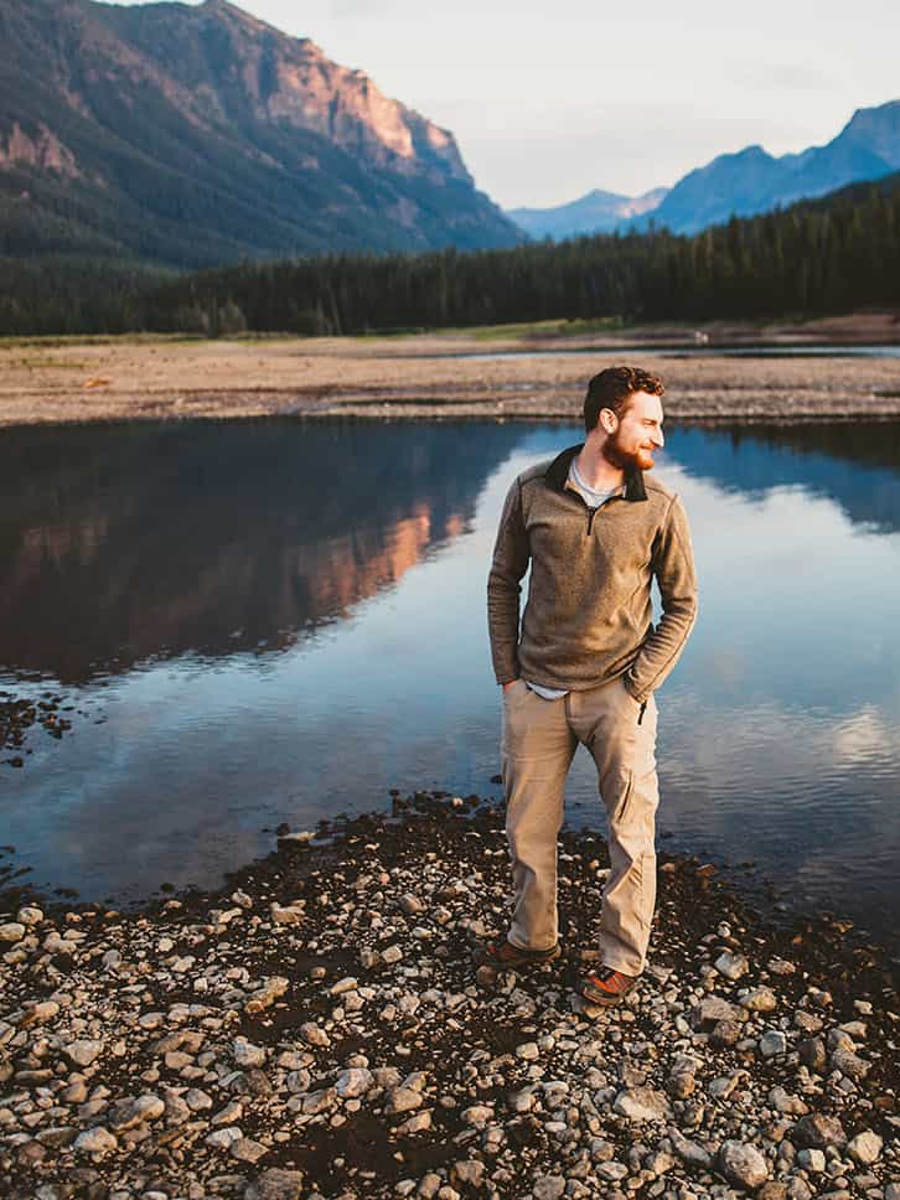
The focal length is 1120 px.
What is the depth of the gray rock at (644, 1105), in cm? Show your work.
Edges: (613, 1105), (668, 1105)
True size ≈ 26.2 cm
Size in the image = 668 - 613 = 55 px
Distance from the camera = focal length × true size / size in the image = 1120 × 26.2 / 55 = 533.5 cm
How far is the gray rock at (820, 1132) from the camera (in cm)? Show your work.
Edges: (793, 1132), (845, 1132)
True size ≈ 24.2 cm
Size in the image = 845 - 793 = 52 px
Distance from the camera = focal length × true size / size in the image = 1120 × 24.2 / 52 = 521.2 cm
